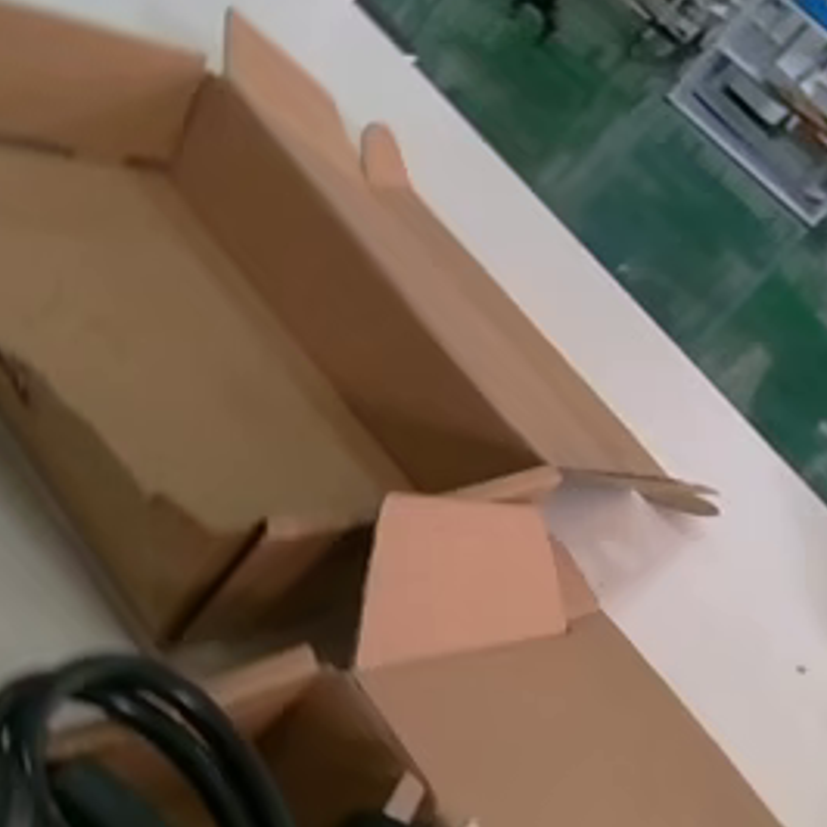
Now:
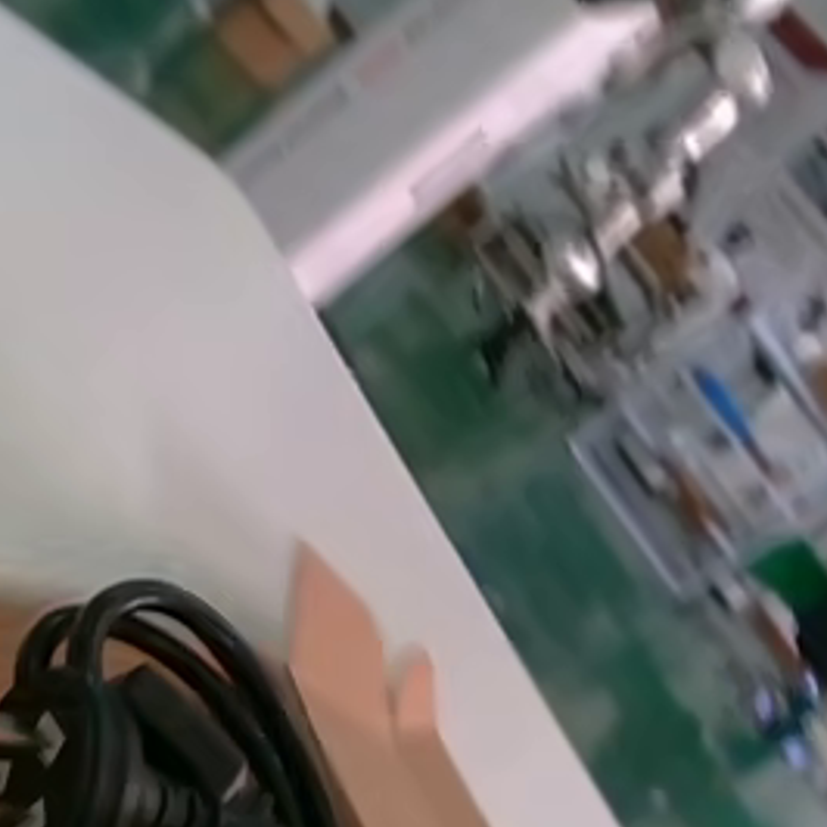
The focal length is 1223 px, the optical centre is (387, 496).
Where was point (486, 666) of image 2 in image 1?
[472, 169]
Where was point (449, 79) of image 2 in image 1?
out of view
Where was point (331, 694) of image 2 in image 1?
[269, 108]
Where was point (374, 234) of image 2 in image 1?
out of view
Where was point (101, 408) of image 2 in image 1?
out of view
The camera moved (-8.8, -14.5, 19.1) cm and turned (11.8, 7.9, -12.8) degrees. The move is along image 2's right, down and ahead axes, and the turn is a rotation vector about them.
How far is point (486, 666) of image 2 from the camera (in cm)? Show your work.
Match in image 1: (472, 169)
Lens distortion: small
Without the rotation = (472, 169) rotated by (-11.8, -7.9, 12.8) degrees = (344, 435)
Shift in y = 435 - 666 = -231 px
Pixels from centre = 435 - 496 = -61 px
Depth = (focal length × move down - pixels from centre × move ahead) / shift = (1223 × (-14.5) - (-61) × 19.1) / (-231) = (-17733.5 - (-1165.1)) / (-231) = -16568.4 / (-231) = 71.7 cm
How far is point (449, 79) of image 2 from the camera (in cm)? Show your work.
Match in image 1: out of view, so can't triangulate
Depth by eye ≈ 236.4 cm
